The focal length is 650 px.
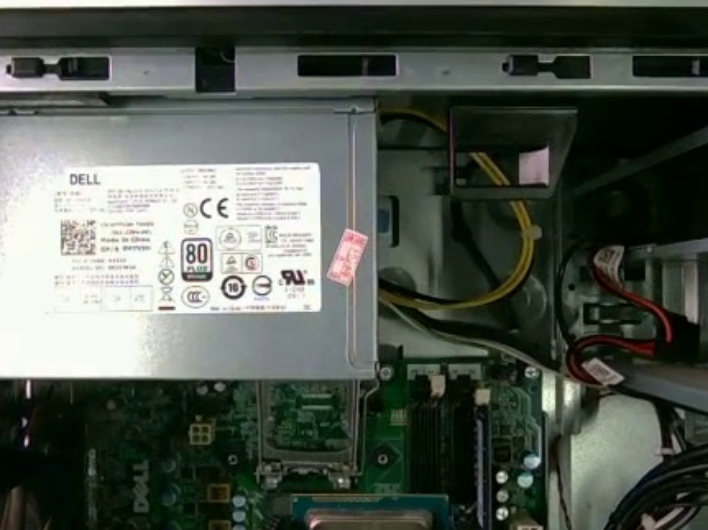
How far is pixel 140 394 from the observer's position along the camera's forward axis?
0.321 metres

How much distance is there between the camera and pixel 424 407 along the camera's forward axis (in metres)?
0.320

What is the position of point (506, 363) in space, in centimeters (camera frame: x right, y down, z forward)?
(7.6, 5.0, 32.6)

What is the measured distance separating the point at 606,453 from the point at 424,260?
139 mm

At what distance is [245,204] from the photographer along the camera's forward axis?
185mm

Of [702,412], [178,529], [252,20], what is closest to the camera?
[252,20]

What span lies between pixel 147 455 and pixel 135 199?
0.595ft

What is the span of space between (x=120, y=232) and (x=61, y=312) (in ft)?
0.094

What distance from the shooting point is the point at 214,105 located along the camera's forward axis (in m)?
0.186

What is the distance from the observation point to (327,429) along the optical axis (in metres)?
0.323

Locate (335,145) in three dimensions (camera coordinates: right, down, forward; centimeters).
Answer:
(-0.5, -3.4, 18.7)

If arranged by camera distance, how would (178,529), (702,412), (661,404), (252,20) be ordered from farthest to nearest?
(178,529) → (661,404) → (702,412) → (252,20)

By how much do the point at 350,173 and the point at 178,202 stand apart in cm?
5.0

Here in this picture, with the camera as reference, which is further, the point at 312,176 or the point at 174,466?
the point at 174,466

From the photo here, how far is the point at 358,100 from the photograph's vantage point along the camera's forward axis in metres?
0.187

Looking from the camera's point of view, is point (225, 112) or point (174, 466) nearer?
point (225, 112)

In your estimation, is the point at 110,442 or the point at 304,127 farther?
the point at 110,442

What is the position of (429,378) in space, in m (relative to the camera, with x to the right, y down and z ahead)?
(0.036, 0.055, 0.314)

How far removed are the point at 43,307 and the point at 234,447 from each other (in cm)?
16.2

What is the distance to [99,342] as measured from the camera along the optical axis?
182 mm

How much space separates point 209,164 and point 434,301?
0.147m

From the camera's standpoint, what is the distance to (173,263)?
0.184 m

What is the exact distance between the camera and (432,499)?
0.512ft
